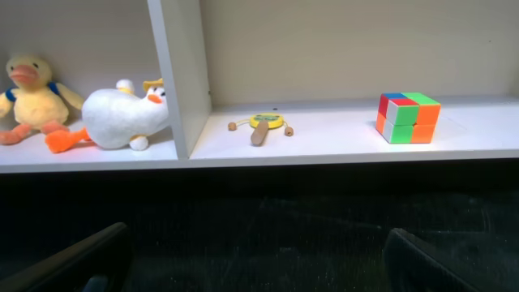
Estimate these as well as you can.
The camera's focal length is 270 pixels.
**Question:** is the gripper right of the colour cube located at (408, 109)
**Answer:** No

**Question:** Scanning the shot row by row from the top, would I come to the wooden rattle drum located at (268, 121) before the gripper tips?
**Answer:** Yes.

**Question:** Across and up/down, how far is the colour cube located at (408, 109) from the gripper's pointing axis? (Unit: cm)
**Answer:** Move the gripper 17 cm right and 3 cm down.

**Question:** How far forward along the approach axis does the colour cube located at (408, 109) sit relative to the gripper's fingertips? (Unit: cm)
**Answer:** 22 cm in the pointing direction.

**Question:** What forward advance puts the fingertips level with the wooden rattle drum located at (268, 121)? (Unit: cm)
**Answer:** Still 29 cm.

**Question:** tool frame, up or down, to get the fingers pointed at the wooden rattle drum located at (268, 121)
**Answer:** Move down.

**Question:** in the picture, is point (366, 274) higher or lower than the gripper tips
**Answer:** Point (366, 274) is lower in the picture.

